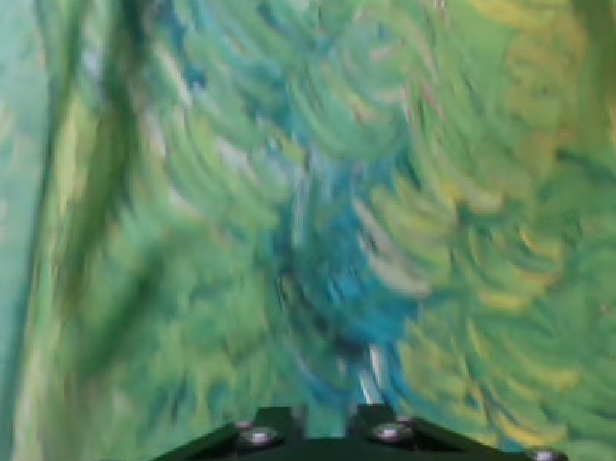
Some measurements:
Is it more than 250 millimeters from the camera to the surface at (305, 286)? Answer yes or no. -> yes
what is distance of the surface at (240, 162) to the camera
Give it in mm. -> 353 millimeters
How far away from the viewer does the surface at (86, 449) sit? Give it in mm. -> 359 millimeters
